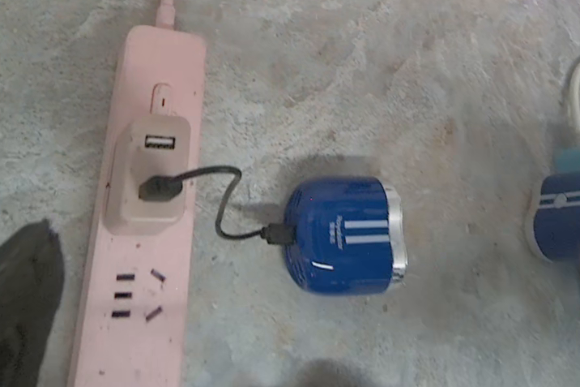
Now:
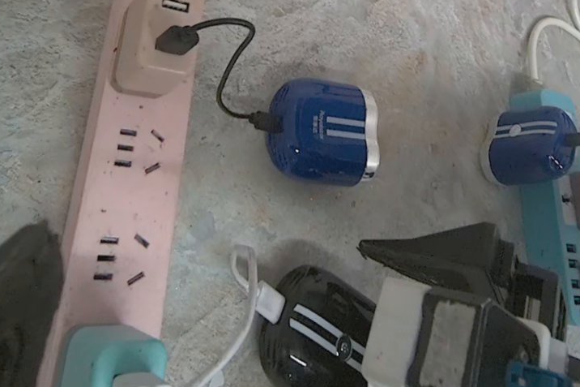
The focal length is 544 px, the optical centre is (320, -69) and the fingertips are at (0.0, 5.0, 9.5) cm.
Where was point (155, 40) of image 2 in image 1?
[137, 189]
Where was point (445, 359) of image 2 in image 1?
out of view
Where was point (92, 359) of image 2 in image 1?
out of view
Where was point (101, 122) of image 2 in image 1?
[96, 269]
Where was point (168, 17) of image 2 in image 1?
[151, 161]
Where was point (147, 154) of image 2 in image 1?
[147, 299]
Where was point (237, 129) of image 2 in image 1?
[250, 244]
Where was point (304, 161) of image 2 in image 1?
[324, 275]
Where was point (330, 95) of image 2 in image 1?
[348, 195]
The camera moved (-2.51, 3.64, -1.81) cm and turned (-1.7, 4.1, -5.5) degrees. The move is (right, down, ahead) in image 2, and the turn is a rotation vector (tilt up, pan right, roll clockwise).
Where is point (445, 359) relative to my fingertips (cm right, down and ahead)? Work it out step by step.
In image 1: out of view, so can't triangulate
Depth ≈ 17.3 cm
Right of the camera ≈ 4.0 cm
Down from the camera ≈ 12.7 cm
From the fingertips = (right, down, depth) - fingertips = (4.0, 12.7, 17.3) - (0.0, 5.0, 9.5) = (4.0, 7.7, 7.8) cm
Is that point where the fingertips would close? no
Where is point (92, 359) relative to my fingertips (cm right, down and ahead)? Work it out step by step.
In image 1: out of view, so can't triangulate
Depth ≈ 19.0 cm
Right of the camera ≈ -7.9 cm
Down from the camera ≈ 14.0 cm
From the fingertips = (right, down, depth) - fingertips = (-7.9, 14.0, 19.0) - (0.0, 5.0, 9.5) = (-7.9, 9.0, 9.5) cm
Is that point where the fingertips would close? no
